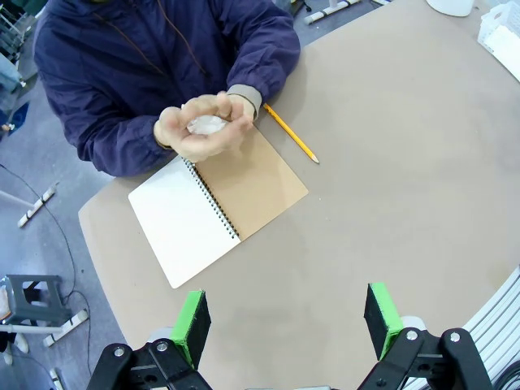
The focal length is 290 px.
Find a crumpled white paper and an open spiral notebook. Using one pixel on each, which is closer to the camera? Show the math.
Crumpled white paper: pixel (207, 125), depth ≈ 37.6 cm
Open spiral notebook: pixel (194, 218), depth ≈ 49.9 cm
Comparison: 37.6 < 49.9
Closer: crumpled white paper
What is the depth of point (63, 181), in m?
1.814
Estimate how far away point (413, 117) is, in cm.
46.7
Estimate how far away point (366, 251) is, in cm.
42.3
